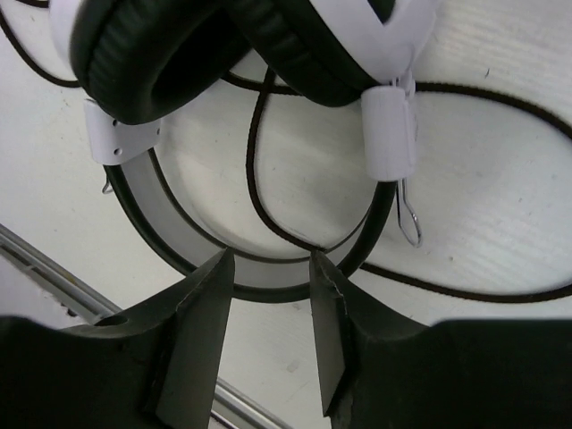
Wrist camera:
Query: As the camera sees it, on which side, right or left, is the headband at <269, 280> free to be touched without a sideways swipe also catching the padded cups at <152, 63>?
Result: right
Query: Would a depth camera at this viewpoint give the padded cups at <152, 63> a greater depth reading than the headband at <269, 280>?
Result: no
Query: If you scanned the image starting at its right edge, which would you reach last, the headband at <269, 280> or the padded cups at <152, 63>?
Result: the padded cups
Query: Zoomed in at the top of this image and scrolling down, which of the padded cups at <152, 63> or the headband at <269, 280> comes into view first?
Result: the padded cups
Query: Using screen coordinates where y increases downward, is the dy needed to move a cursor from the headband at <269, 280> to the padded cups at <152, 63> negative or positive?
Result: negative
